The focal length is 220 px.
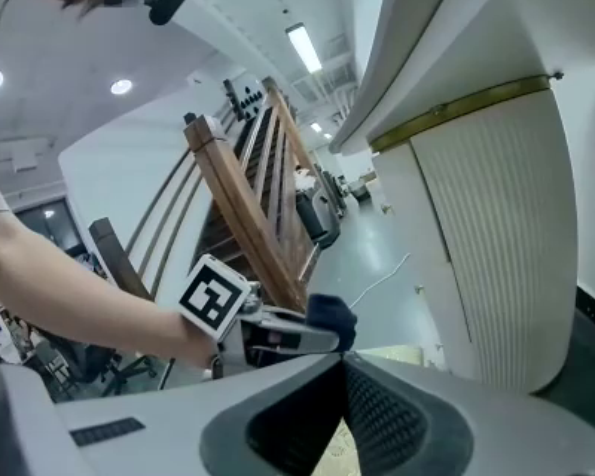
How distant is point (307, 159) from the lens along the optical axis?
9.516ft

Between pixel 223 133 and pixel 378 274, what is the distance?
1.27m

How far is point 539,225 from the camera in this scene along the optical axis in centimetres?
22.7

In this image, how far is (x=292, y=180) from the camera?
254.5 cm

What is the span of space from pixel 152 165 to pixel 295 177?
5.658ft

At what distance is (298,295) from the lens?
1349 millimetres

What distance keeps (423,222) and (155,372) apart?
2312mm

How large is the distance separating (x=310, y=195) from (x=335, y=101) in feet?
11.17

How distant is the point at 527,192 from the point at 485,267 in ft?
0.46

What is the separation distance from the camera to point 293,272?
4.596 feet

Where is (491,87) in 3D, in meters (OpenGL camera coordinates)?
(0.240, 0.203, -0.193)

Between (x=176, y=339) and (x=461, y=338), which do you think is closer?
(x=176, y=339)

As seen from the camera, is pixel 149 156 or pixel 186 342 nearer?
pixel 186 342

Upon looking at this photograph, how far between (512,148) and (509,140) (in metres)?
0.01

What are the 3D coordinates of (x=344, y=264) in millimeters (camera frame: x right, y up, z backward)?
(391, -221, -1865)

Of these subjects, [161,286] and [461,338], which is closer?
[461,338]

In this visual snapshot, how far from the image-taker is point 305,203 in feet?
7.89

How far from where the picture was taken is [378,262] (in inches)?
60.95

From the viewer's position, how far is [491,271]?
0.29 meters

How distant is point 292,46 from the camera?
256.2cm

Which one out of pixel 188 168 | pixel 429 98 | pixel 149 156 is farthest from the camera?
pixel 188 168

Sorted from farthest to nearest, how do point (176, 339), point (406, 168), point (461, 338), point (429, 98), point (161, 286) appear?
point (161, 286)
point (461, 338)
point (406, 168)
point (176, 339)
point (429, 98)

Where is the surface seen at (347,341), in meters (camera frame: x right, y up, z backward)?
(0.062, -0.136, -0.273)
